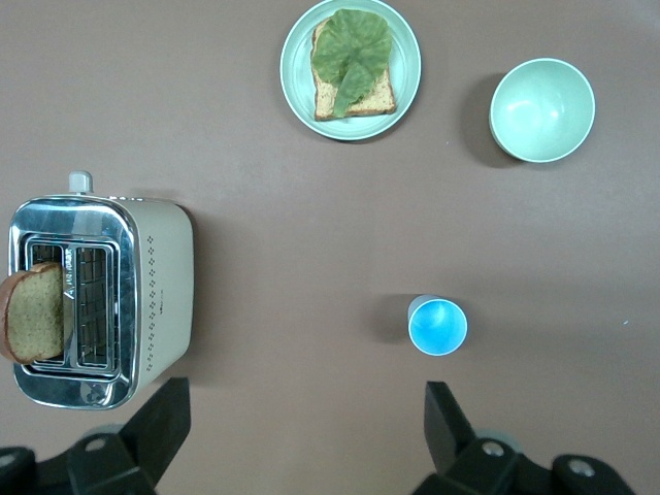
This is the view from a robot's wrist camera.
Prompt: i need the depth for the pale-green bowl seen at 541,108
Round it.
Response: 57 centimetres

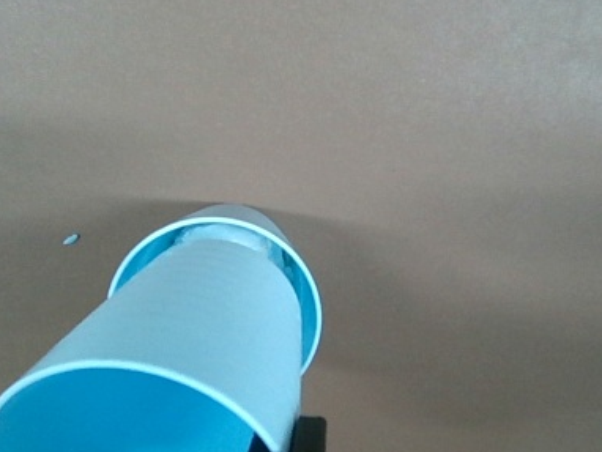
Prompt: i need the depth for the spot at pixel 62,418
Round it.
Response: 15 centimetres

